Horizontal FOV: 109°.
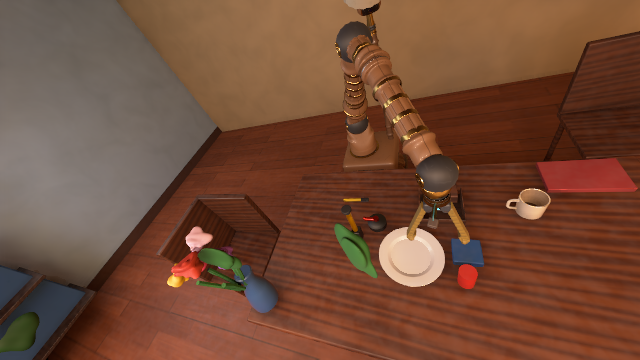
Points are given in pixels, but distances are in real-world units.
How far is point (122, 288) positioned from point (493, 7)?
4.768 m

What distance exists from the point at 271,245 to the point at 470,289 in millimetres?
1212

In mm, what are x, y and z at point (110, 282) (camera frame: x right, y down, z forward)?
(-2467, 1207, 2741)

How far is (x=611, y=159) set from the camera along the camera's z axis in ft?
3.109

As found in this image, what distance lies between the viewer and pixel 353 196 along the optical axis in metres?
1.315

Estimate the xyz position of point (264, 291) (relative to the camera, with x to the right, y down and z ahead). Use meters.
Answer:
(-0.237, 0.476, 0.993)

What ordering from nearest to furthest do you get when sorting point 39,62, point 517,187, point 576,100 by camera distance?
point 517,187 < point 576,100 < point 39,62

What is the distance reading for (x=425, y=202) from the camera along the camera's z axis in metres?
0.645

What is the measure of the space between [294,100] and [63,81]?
8.520 feet

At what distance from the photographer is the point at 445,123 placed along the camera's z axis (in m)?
2.536

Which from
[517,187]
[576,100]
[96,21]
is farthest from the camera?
[96,21]

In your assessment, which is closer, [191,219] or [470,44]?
[191,219]

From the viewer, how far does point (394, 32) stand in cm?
251.0

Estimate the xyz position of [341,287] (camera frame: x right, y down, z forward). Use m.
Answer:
(0.093, 0.466, 1.010)

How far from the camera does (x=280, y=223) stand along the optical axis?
2420 millimetres

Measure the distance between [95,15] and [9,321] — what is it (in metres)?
3.261

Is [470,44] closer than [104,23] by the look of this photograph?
Yes

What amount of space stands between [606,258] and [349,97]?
1.108 metres

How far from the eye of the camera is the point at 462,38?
2.402 metres

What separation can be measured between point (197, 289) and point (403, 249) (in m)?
2.104

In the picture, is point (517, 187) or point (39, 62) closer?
point (517, 187)

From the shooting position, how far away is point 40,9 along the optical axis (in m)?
2.398

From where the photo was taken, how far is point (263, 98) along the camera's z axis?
3.614m
